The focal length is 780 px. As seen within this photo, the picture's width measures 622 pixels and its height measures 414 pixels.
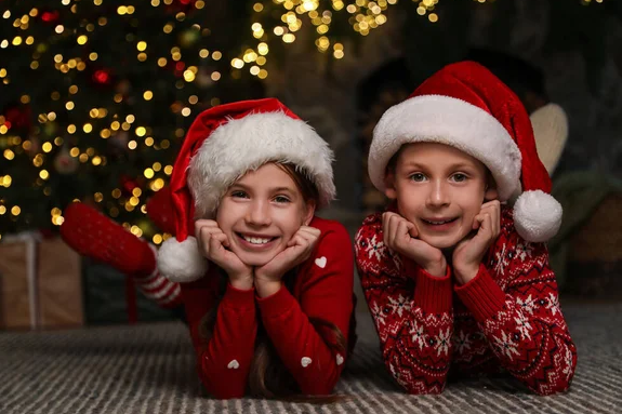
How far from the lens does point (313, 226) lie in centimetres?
113

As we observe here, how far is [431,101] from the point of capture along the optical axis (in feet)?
3.44

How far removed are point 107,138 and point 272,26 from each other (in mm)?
650

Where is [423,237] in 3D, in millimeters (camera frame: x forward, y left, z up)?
(1015, -147, -40)

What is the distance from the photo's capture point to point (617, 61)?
3772 mm

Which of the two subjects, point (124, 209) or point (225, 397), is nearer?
point (225, 397)

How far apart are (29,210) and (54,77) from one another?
0.42 meters

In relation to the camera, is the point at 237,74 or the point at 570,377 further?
the point at 237,74

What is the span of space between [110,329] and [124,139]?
24.0 inches

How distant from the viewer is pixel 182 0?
8.45 feet

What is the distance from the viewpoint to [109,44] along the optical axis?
94.0 inches

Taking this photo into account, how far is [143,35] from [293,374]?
168cm

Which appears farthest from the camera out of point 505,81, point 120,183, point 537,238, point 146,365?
point 505,81

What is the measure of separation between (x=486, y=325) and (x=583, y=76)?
3.00m

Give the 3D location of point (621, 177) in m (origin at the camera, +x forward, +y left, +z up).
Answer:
(3.80, -1.52, 0.14)

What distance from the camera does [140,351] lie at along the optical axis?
1.76 metres

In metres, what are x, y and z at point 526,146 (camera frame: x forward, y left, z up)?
(1.06, -0.29, 0.08)

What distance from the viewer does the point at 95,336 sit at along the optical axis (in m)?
2.13

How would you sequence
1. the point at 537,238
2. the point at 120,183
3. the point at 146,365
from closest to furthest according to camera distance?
the point at 537,238 → the point at 146,365 → the point at 120,183

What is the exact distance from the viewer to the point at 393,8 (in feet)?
11.7

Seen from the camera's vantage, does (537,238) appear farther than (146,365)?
No

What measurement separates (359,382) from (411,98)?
0.45m

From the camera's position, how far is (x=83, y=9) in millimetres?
2337
